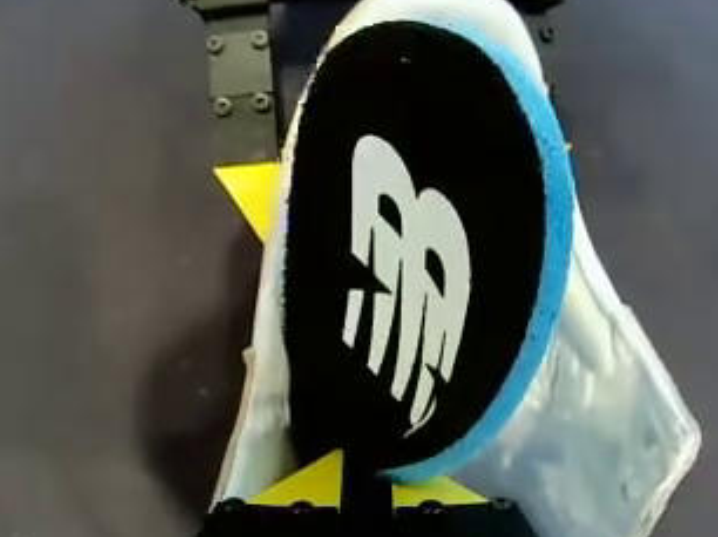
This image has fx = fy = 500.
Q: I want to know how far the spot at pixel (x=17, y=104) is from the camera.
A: 195 mm.
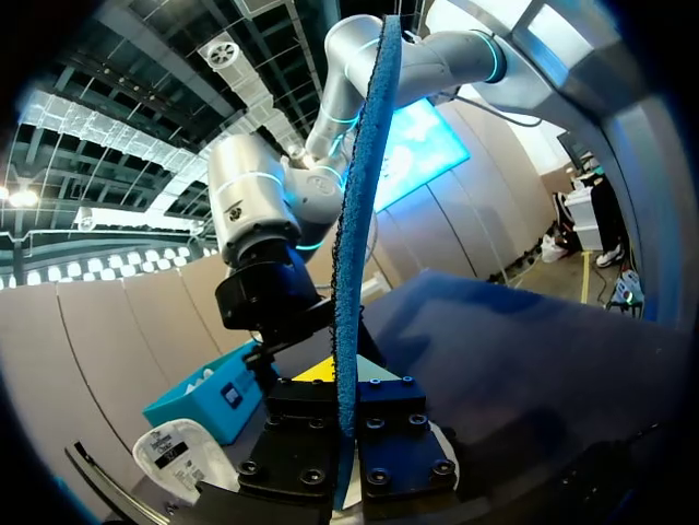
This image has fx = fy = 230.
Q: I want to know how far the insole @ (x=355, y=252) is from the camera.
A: 63 mm.
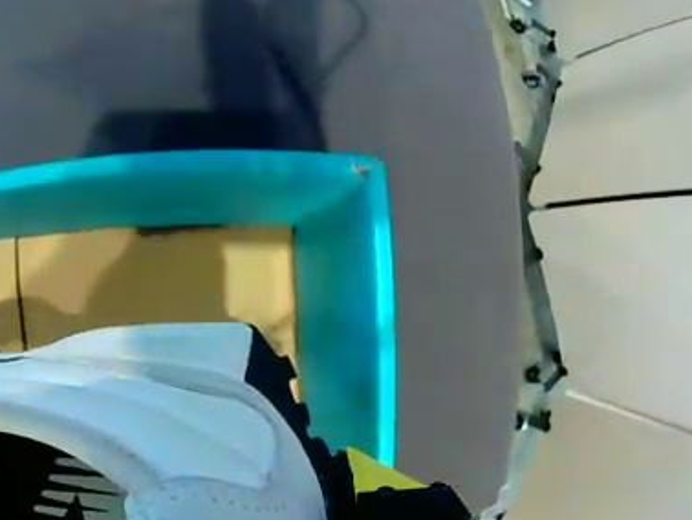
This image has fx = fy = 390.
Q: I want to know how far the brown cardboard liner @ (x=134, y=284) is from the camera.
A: 241 mm.
